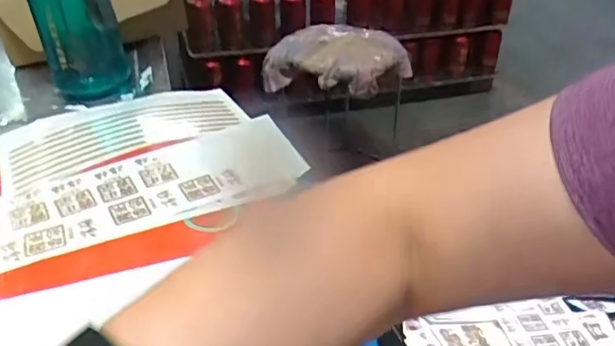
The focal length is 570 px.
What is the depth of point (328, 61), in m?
1.460
